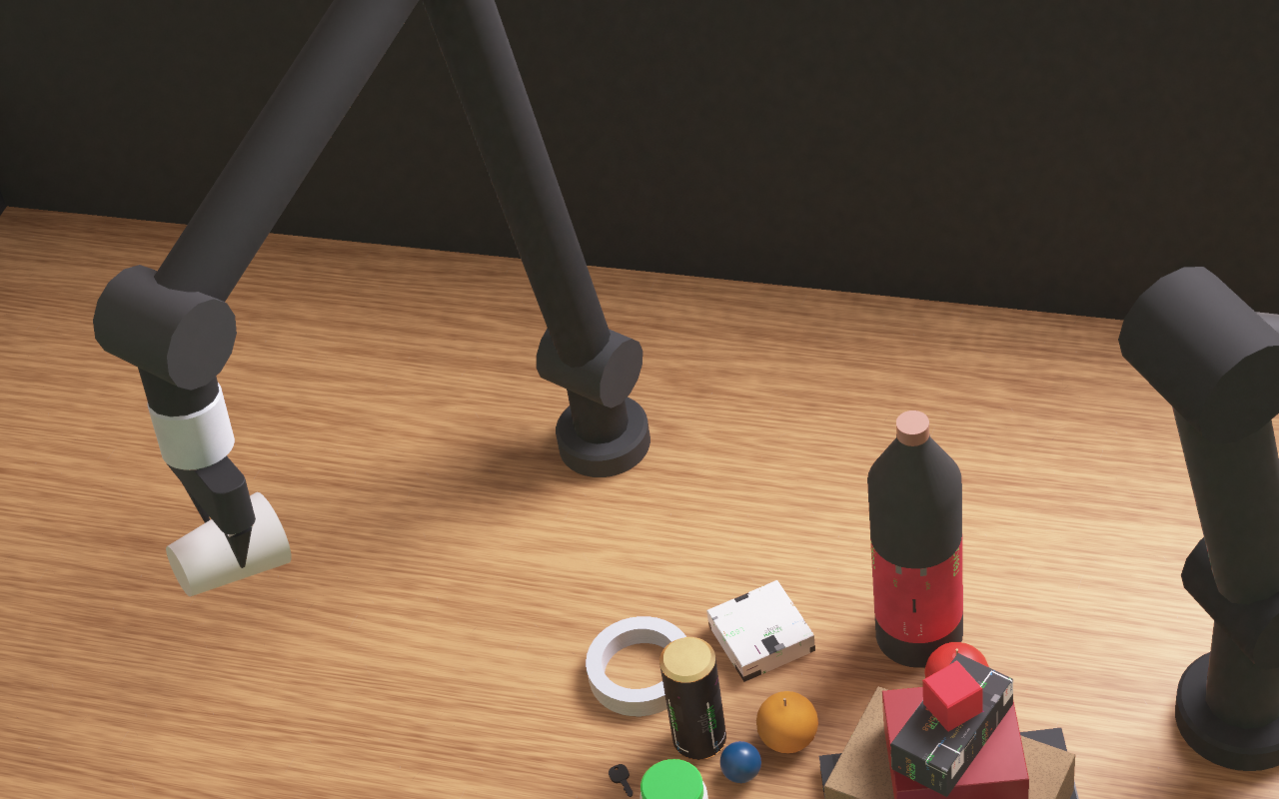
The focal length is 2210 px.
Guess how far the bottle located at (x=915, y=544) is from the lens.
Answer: 2.07 m
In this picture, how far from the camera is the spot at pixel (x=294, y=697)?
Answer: 2.27 m
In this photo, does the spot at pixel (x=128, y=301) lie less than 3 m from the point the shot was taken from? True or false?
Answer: true
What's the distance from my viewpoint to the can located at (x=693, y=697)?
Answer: 2.08 m
